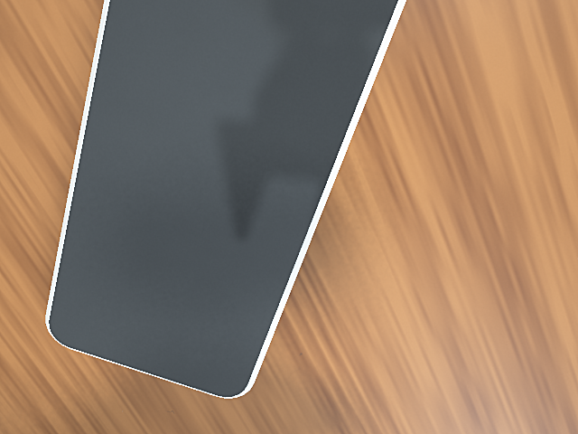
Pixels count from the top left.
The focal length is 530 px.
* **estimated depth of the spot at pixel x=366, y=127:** 150 mm
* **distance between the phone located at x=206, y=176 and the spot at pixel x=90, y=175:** 34 mm
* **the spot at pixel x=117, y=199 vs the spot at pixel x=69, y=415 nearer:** The spot at pixel x=117, y=199
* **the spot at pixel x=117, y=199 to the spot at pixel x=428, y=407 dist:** 126 mm
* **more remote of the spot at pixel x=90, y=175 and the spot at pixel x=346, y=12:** The spot at pixel x=90, y=175
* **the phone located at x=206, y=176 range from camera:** 150 mm
